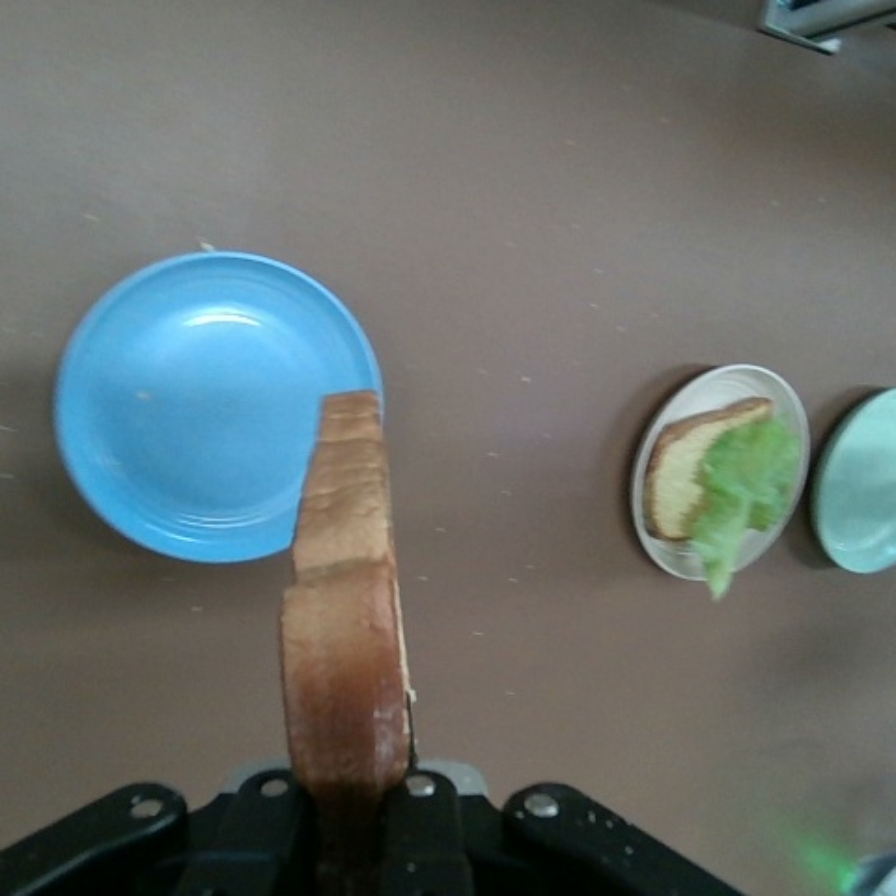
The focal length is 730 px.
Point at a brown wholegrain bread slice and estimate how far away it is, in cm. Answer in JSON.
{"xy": [674, 495], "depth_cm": 61.8}
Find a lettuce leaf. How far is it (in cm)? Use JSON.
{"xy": [749, 467], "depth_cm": 63.0}
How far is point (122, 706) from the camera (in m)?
0.499
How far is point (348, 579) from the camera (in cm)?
11.9
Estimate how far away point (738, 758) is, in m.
0.784
